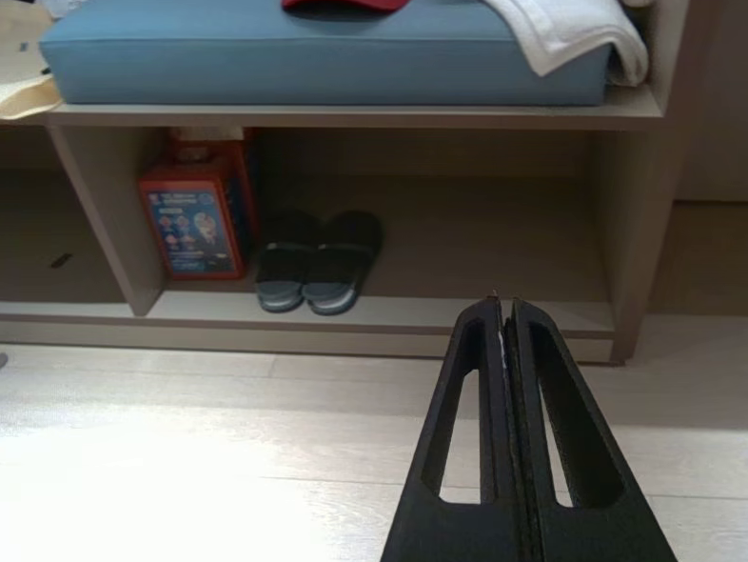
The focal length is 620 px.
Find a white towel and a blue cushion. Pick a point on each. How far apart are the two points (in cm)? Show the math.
White towel: at (563, 25), depth ≈ 71.1 cm
Blue cushion: at (145, 49), depth ≈ 75.6 cm
Difference across the image ≈ 50.6 cm
Depth difference = 75.6 − 71.1 = 4.5 cm
Distance = √(difference across the image² + depth difference²) = √(50.6² + 4.5²) = 50.8 cm
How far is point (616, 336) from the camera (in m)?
0.993
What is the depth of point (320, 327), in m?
1.016
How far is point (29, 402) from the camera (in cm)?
99.2
